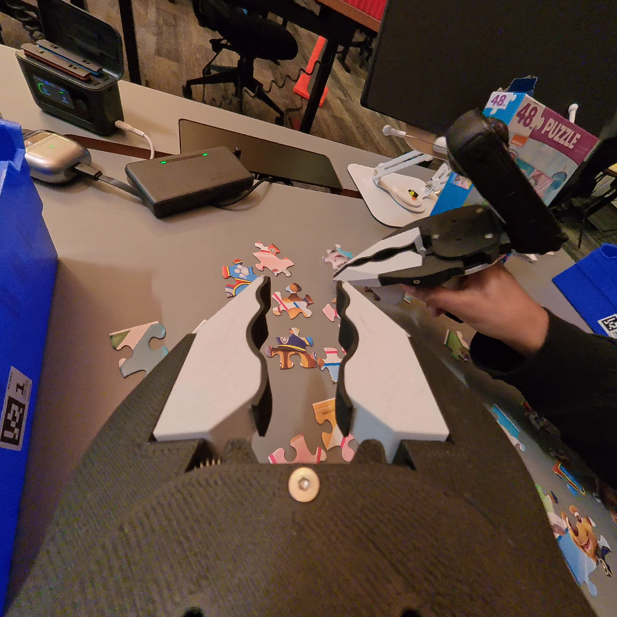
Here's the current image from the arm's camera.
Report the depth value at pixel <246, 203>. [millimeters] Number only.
341

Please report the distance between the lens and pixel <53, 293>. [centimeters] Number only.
20.3

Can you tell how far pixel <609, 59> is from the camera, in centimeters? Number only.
34.1

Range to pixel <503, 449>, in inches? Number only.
2.4

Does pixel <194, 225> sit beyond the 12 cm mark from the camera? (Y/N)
Y

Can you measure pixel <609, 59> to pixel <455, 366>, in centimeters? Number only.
45.4

